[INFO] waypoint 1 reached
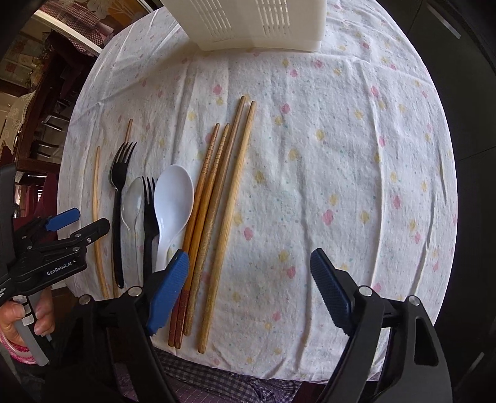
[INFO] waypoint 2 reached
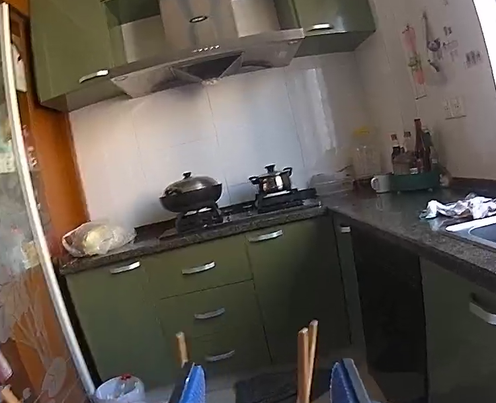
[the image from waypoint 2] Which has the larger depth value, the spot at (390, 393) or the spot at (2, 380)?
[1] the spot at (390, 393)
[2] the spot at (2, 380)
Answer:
1
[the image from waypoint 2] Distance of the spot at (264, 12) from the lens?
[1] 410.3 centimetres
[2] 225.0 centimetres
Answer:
2
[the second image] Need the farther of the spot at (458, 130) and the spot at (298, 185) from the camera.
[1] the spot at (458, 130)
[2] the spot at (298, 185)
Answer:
2
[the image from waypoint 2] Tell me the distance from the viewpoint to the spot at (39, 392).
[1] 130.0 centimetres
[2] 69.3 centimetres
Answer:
1
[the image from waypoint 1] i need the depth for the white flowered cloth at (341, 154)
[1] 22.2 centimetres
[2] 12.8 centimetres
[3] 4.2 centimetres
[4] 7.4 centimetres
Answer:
2
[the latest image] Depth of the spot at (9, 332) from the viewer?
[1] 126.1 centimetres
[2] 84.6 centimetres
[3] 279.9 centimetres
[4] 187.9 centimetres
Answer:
1
